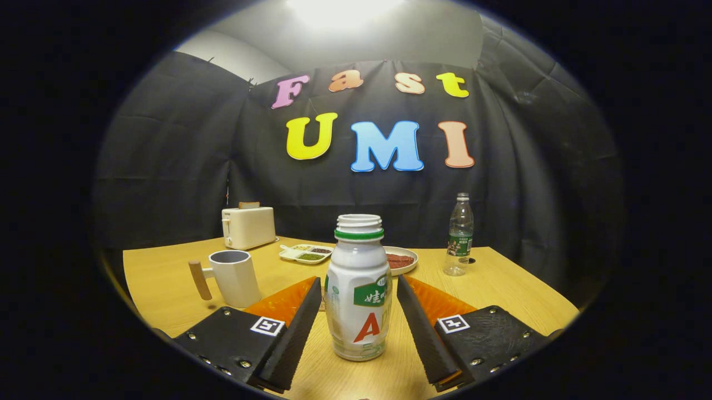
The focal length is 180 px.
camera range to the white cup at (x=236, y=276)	23.4 centimeters
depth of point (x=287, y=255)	54.6 centimeters
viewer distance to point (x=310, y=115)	97.9 centimeters
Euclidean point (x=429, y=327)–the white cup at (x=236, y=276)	30.2 centimeters
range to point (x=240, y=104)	107.2 centimeters
